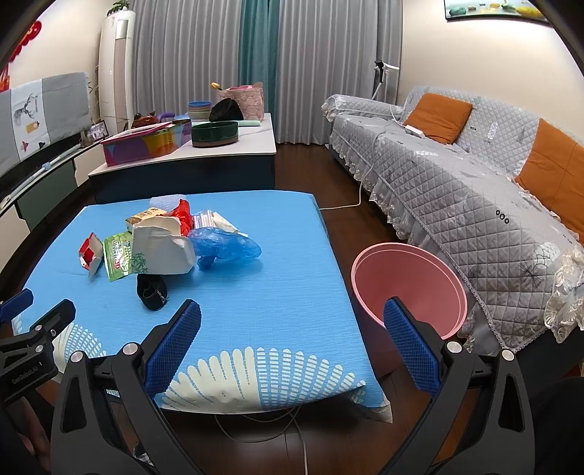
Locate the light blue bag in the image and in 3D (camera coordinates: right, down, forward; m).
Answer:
(228, 249), at (-0.086, 0.012, 0.296)

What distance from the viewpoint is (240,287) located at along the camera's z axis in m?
0.31

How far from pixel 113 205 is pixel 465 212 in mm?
1003

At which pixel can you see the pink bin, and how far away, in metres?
(409, 289), 0.483 metres

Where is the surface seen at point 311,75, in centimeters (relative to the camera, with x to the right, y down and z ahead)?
(19.7, -164.8, 180.5)

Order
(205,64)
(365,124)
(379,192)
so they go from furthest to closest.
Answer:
(205,64) → (365,124) → (379,192)

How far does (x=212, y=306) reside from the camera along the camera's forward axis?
0.912 ft

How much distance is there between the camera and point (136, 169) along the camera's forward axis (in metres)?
0.48

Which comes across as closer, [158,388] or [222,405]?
[158,388]

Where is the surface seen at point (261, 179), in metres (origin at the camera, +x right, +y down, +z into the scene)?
(-0.077, -0.152, 0.548)

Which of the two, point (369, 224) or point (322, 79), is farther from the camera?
point (322, 79)

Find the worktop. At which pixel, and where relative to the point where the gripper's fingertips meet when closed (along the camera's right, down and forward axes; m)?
(277, 292), offset (-0.020, 0.037, 0.176)

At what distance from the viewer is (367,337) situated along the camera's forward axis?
1.116ft

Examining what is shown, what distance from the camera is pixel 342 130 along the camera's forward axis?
1.44 m

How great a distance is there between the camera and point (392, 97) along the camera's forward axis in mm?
1911

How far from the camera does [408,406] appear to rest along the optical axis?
396 millimetres

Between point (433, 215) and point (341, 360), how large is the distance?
24.47 inches

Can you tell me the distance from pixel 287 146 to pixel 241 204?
1.93 metres

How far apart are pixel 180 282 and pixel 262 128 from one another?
0.74 metres

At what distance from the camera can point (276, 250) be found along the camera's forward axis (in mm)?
377
